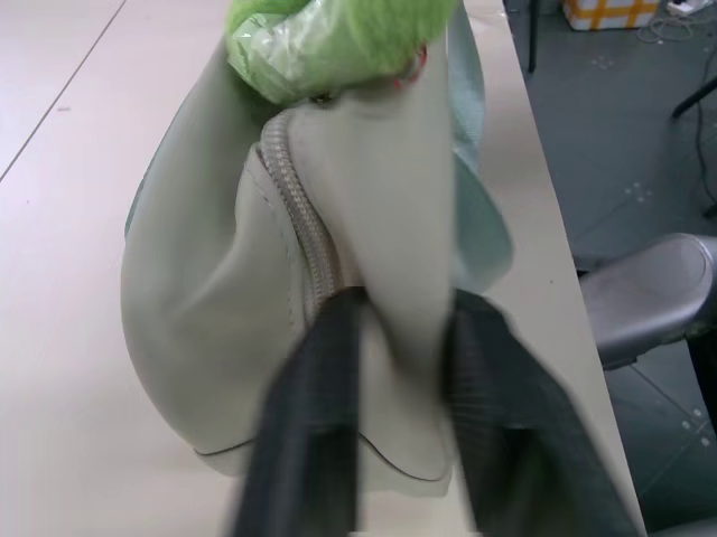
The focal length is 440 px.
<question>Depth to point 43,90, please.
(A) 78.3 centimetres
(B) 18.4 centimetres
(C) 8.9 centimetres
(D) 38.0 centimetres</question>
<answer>(D) 38.0 centimetres</answer>
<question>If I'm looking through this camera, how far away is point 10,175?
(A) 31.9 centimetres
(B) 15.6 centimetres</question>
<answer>(A) 31.9 centimetres</answer>
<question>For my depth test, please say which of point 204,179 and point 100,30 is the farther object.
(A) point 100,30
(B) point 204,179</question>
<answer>(A) point 100,30</answer>
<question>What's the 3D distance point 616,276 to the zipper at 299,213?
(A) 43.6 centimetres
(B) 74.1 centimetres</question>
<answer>(A) 43.6 centimetres</answer>
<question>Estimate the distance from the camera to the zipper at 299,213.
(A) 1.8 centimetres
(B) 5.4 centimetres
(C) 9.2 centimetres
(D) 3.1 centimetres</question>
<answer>(C) 9.2 centimetres</answer>
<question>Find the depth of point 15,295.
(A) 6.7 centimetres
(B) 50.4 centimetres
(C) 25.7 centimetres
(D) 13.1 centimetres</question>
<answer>(C) 25.7 centimetres</answer>
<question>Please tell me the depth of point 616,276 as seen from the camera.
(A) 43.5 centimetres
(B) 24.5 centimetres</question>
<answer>(A) 43.5 centimetres</answer>
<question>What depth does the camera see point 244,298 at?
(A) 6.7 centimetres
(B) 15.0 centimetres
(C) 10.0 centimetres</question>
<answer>(C) 10.0 centimetres</answer>
